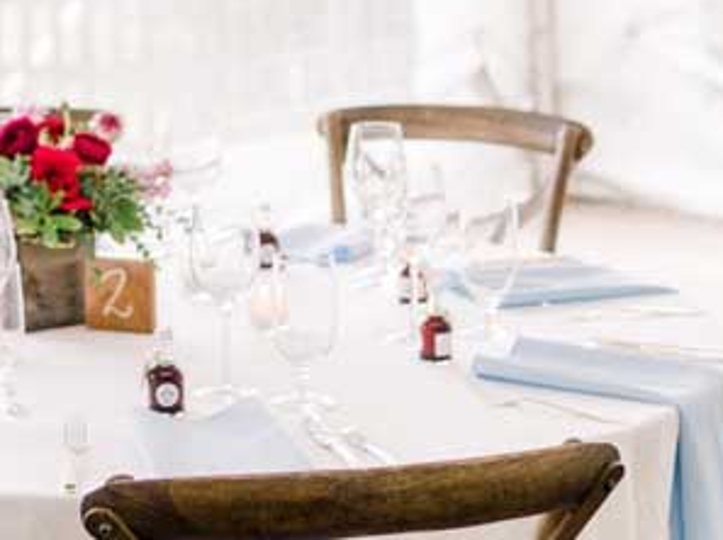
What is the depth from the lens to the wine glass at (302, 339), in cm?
280.5
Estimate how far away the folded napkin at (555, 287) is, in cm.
336.5
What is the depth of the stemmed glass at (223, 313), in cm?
293.8
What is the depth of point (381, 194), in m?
3.494
